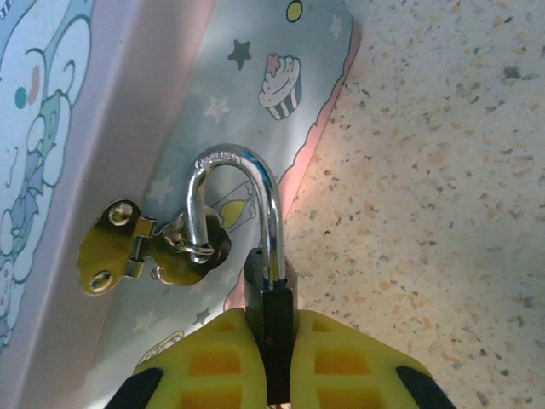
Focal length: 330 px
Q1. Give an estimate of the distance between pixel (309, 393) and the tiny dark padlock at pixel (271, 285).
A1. 2.3 cm

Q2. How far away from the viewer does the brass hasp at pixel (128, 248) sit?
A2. 6.8 cm

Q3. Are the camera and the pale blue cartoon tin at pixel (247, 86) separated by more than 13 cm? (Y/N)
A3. N

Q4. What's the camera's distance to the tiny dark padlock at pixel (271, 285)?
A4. 7.4 cm

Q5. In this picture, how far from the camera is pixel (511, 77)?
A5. 8.6 cm

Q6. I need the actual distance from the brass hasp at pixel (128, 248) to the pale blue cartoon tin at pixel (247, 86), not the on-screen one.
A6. 4.5 cm

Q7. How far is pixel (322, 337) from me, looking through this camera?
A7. 7.6 cm

